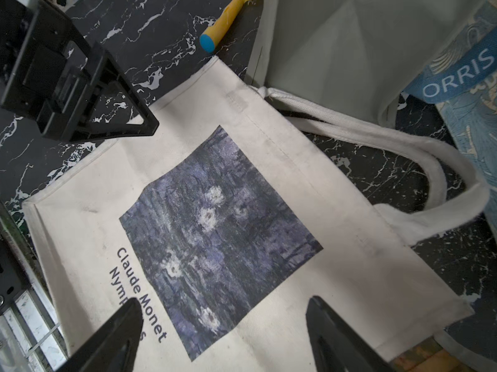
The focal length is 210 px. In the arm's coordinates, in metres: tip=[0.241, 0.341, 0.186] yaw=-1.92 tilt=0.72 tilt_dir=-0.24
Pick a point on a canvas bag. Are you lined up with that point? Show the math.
Canvas bag: pixel (119, 216)
Going straight down, the gripper lands at: (238, 272)
Error right in the image ≈ -0.153 m
Error up in the image ≈ 0.059 m
Image right, in the arm's axes = (cos(yaw), sin(yaw)) = (cos(-1.92), sin(-1.92)) = (-0.342, -0.940)
Image up, in the arm's axes = (-sin(yaw), cos(yaw)) = (0.940, -0.342)
Move = error right × image right + error up × image up = -0.153 × (-0.342, -0.940) + 0.059 × (0.940, -0.342) = (0.108, 0.124) m
Target = tip + move = (0.241, 0.341) + (0.108, 0.124) = (0.349, 0.465) m
Length of the move = √(0.108² + 0.124²) = 0.164 m
Lined up (within 0.02 m)? 0.164 ≥ 0.02, so no
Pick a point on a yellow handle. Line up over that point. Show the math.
Yellow handle: pixel (212, 35)
Going straight down, the gripper lands at: (238, 272)
Error right in the image ≈ -0.035 m
Error up in the image ≈ 0.295 m
Image right, in the arm's axes = (cos(yaw), sin(yaw)) = (cos(-1.92), sin(-1.92)) = (-0.342, -0.940)
Image up, in the arm's axes = (-sin(yaw), cos(yaw)) = (0.940, -0.342)
Move = error right × image right + error up × image up = -0.035 × (-0.342, -0.940) + 0.295 × (0.940, -0.342) = (0.289, -0.068) m
Target = tip + move = (0.241, 0.341) + (0.289, -0.068) = (0.530, 0.273) m
Length of the move = √(0.289² + (-0.068)²) = 0.297 m
Lined up to begin with (within 0.02 m)? 0.297 ≥ 0.02, so no
